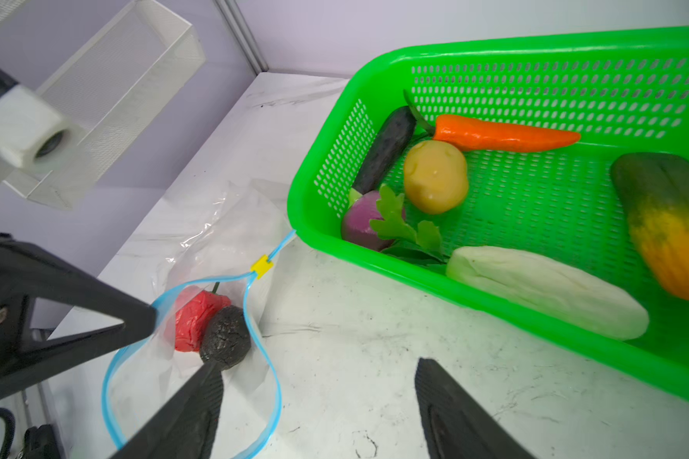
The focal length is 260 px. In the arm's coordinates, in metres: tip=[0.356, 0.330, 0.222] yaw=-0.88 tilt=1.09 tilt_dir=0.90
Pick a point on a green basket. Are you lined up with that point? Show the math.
Green basket: at (605, 86)
Spot straight below the gripper: (390, 393)
Error right in the picture ≈ 0.245 m
Error up in the picture ≈ 0.223 m
Picture right, in the arm's axes = (cos(yaw), sin(yaw)) = (cos(-0.88), sin(-0.88)) = (0.637, -0.771)
Picture up, in the arm's axes = (-sin(yaw), cos(yaw)) = (0.771, 0.637)
Move = error right × picture right + error up × picture up = 0.245 × (0.637, -0.771) + 0.223 × (0.771, 0.637) = (0.328, -0.047) m
Goal = tip + move = (0.356, 0.330) + (0.328, -0.047) = (0.684, 0.283) m
Distance to move = √(0.328² + (-0.047)²) = 0.331 m
Lined up (within 0.02 m)? 0.331 ≥ 0.02, so no
